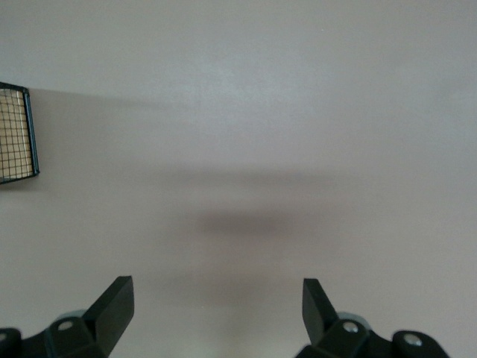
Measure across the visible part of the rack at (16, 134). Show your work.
Actual size ≈ 16.1 cm
Edges: (19, 86), (19, 180)
Size in pixels = 180 - 86 = 94 px
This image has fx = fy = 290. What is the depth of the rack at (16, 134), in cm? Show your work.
Distance from the camera = focal length · actual size / size in pixels = 290 · 16.1 / 94 = 49.7 cm
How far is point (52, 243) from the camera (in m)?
0.556
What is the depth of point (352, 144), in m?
0.523
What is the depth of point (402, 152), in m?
0.526
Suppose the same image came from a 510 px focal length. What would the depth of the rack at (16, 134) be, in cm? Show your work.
Distance from the camera = focal length · actual size / size in pixels = 510 · 16.1 / 94 = 87.4 cm
